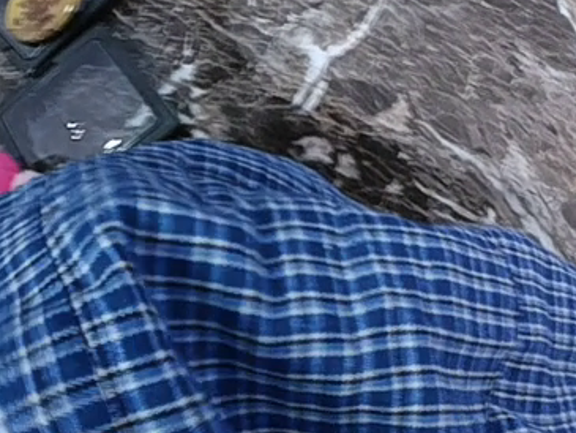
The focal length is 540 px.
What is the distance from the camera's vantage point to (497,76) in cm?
21.3

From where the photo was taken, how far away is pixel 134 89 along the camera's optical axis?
0.221 meters

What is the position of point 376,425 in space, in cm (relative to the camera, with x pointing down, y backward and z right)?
(3.5, -8.5, 1.6)

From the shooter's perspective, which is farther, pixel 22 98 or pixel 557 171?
pixel 22 98

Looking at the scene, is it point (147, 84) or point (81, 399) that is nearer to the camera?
point (81, 399)

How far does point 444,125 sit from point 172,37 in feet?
0.408

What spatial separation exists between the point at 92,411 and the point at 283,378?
0.032 m

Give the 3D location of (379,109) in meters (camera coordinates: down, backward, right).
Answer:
(-0.043, -0.214, 0.037)

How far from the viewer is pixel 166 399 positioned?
7.1 cm

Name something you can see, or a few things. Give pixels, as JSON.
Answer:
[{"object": "shirt", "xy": [316, 326]}]

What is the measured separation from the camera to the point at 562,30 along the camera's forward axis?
0.710 ft

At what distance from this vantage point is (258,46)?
0.226 m

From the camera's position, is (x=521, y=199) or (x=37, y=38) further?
(x=37, y=38)

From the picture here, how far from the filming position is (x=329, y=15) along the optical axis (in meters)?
0.227

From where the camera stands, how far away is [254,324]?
0.287ft

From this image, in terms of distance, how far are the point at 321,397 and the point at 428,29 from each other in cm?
18.3

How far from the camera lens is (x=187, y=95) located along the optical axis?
224mm
